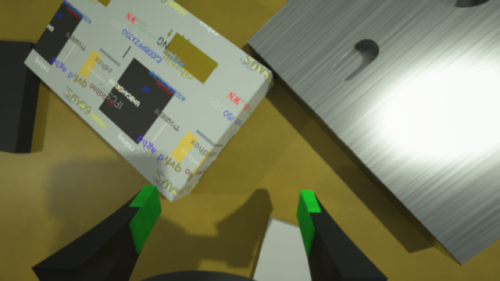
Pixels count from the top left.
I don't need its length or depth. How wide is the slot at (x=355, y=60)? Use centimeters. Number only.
1.4

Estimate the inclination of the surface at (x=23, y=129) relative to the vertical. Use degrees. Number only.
0

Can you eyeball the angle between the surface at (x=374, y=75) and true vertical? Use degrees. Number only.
90

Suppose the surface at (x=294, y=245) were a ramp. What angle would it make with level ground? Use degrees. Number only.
0

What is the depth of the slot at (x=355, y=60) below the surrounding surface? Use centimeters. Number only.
0.9

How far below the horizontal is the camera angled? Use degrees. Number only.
80

